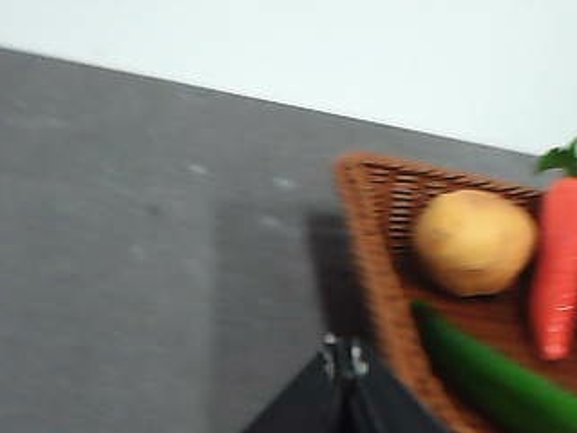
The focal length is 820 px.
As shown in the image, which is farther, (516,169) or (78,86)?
(516,169)

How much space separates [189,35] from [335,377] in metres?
0.662

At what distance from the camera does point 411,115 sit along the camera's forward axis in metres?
0.808

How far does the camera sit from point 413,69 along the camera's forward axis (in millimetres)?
785

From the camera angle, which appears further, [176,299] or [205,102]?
[205,102]

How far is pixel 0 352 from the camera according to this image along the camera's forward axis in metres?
0.359

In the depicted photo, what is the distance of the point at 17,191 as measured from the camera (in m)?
0.492

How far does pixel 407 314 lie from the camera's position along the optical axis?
0.453 m

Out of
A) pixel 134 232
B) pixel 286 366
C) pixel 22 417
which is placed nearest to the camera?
pixel 22 417

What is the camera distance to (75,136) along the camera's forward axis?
0.587 metres

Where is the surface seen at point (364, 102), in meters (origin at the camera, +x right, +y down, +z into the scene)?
(0.074, -0.111, 0.795)

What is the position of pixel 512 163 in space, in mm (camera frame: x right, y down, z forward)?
(225, -53, 810)

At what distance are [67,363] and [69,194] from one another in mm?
164

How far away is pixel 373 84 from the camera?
78.7 centimetres

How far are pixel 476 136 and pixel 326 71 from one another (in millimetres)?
175

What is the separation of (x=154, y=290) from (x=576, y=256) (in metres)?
0.245

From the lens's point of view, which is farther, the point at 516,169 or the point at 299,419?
the point at 516,169

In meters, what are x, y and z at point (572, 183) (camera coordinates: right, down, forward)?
(0.182, -0.021, 0.515)

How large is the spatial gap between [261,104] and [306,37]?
0.245ft

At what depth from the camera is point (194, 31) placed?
742 mm

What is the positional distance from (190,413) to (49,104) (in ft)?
1.154

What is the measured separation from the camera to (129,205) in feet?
1.673

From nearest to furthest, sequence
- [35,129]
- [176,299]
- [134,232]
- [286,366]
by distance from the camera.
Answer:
[286,366], [176,299], [134,232], [35,129]
